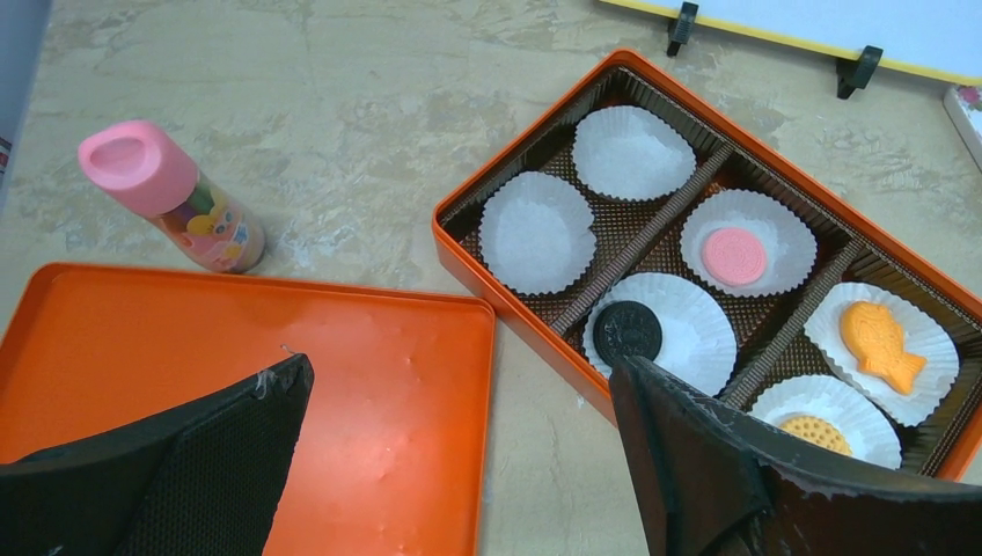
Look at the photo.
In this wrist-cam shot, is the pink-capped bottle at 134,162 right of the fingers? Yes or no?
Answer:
no
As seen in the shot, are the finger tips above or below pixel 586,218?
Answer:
In the shot, the finger tips are below pixel 586,218.
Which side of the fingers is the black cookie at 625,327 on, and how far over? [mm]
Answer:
Best guess: 90 millimetres to the right.
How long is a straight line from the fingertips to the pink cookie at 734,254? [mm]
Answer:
About 275 millimetres straight-line.
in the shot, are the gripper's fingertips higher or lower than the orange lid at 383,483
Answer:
The gripper's fingertips are higher in the shot.
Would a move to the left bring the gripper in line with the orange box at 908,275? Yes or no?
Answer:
no
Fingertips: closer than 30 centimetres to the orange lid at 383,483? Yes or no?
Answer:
yes
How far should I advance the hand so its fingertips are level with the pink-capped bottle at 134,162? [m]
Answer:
Close to 0.13 metres.
